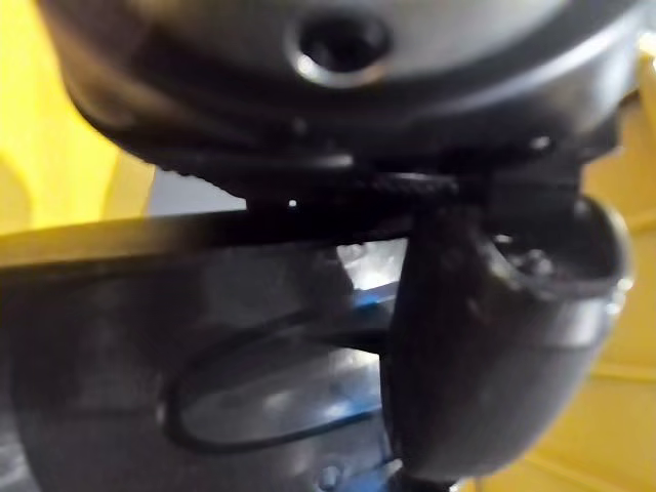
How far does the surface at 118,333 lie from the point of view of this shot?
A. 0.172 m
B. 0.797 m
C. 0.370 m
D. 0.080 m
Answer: D. 0.080 m
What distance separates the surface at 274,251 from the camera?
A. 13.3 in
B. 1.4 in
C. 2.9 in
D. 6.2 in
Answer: C. 2.9 in
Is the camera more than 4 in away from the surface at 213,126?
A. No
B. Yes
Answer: A. No
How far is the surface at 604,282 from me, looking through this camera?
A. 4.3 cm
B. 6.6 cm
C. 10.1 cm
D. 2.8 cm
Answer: A. 4.3 cm
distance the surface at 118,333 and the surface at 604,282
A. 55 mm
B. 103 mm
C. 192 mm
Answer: B. 103 mm
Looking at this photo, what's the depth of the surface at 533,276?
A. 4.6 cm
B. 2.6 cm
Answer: A. 4.6 cm
